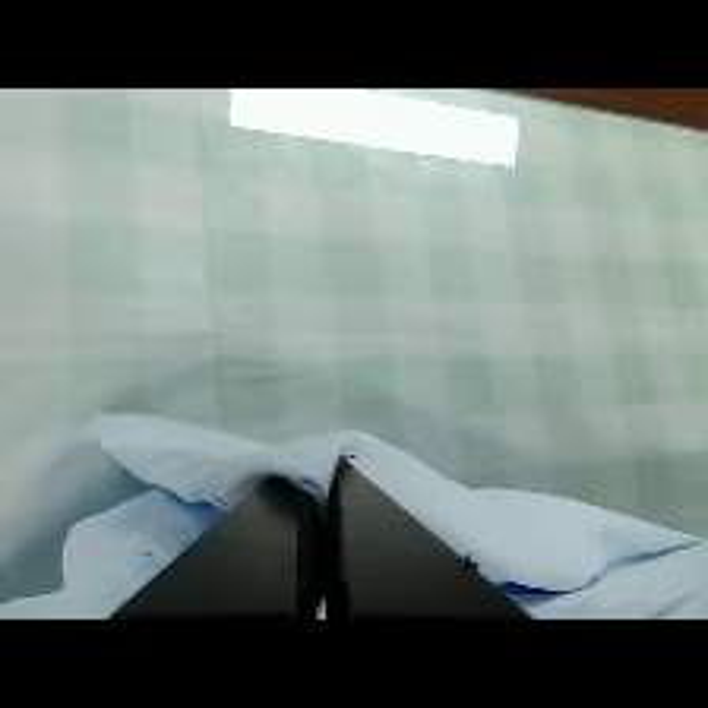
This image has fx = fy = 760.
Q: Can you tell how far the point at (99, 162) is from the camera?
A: 16.8 inches
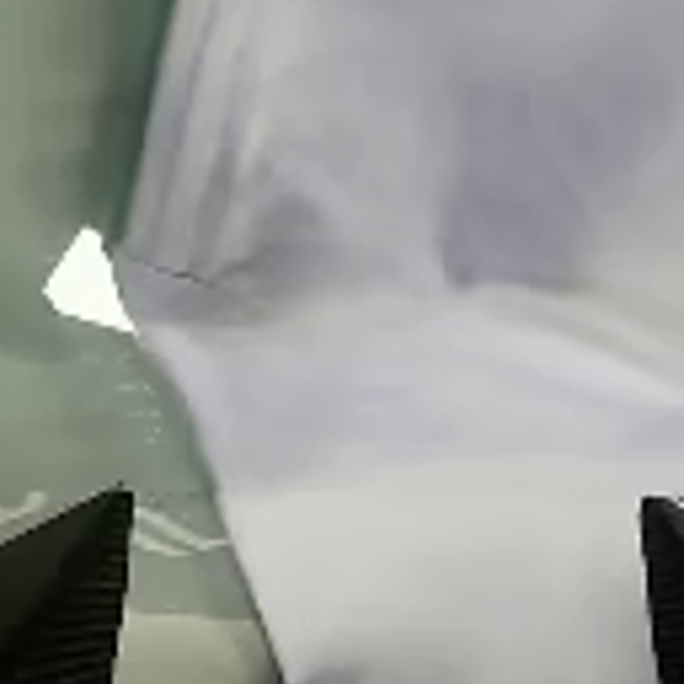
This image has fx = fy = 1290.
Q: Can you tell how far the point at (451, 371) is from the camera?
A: 8.1 inches
